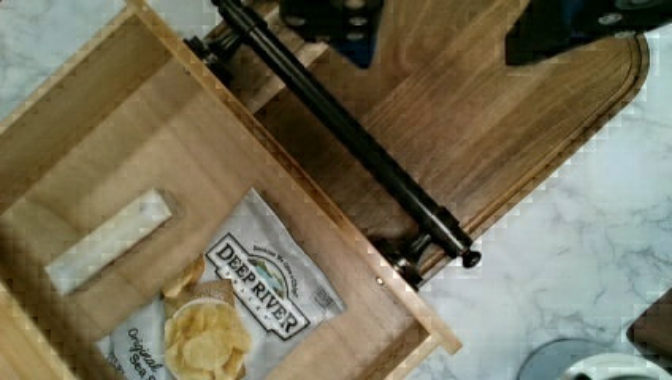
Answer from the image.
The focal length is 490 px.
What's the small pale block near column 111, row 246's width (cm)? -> 3
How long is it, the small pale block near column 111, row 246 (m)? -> 0.11
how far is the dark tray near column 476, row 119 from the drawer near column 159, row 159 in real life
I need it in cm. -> 29
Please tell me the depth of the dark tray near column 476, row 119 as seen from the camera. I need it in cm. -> 45
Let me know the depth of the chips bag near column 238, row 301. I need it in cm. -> 40
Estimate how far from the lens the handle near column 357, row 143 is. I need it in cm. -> 38
